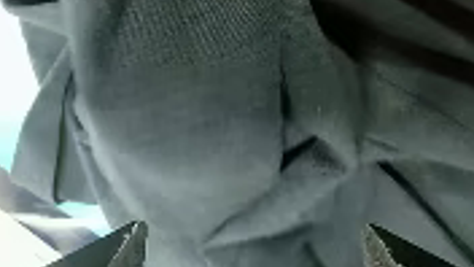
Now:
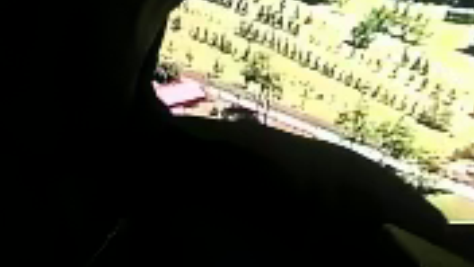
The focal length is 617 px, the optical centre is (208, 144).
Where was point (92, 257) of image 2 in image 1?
on the gripper
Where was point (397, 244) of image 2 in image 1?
on the gripper
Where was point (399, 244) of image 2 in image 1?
on the gripper
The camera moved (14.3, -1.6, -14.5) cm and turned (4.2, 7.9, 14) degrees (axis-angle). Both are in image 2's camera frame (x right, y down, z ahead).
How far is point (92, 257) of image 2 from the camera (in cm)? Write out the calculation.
Same point in image 1: it moves with the camera, so can't triangulate
Depth by eye ≈ 14.0 cm
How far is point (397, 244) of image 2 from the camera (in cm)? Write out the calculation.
Same point in image 1: it moves with the camera, so can't triangulate
Depth by eye ≈ 15.1 cm
